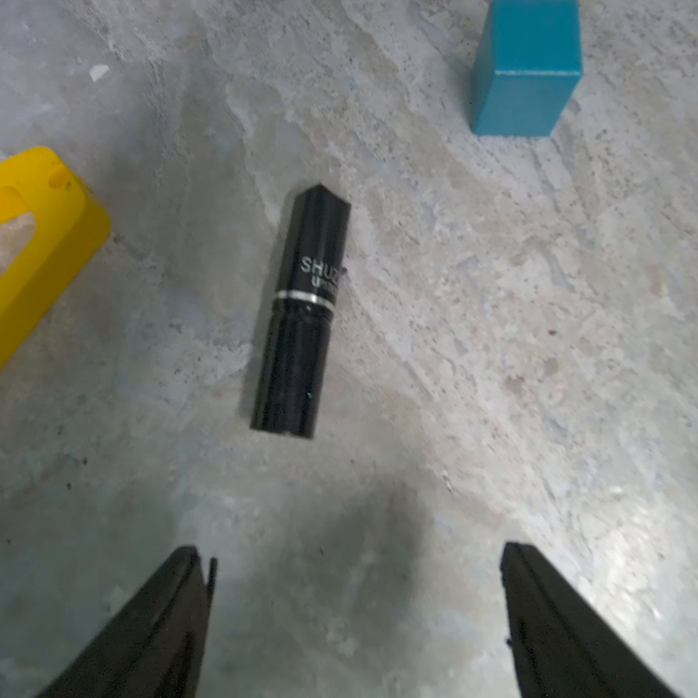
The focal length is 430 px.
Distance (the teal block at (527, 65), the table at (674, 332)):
9.6 centimetres
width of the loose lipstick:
2.0 centimetres
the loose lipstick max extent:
7.5 centimetres
